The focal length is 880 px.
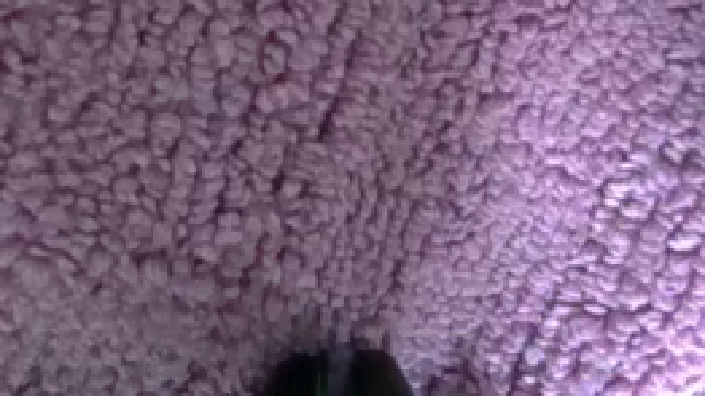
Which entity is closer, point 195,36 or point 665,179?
point 195,36

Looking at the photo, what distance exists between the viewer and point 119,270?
8.4 cm

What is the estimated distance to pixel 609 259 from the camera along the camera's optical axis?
101mm

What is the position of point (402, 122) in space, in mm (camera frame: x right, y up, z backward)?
(5, 8, -87)

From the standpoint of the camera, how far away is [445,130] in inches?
3.49

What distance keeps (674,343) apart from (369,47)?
55 mm

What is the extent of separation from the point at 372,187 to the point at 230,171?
1.5 cm

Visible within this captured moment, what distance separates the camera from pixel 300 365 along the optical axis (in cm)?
9.0

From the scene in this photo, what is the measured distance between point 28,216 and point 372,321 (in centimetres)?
3.8

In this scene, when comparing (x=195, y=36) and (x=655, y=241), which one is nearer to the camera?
(x=195, y=36)

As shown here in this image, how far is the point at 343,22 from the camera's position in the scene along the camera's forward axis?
0.08m

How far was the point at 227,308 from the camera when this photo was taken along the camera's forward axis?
8.9 cm

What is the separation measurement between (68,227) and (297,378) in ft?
0.09

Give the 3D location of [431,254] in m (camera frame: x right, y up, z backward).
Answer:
(0.008, -0.006, -0.095)

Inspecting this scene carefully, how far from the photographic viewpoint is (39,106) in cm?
7.5

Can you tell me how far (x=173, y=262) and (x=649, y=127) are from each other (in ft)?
0.17

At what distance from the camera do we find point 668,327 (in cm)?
10.7

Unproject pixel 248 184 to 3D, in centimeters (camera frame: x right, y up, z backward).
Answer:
(-1.0, 0.1, -8.4)

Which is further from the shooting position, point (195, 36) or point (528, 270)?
point (528, 270)

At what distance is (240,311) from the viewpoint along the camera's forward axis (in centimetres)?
8.9
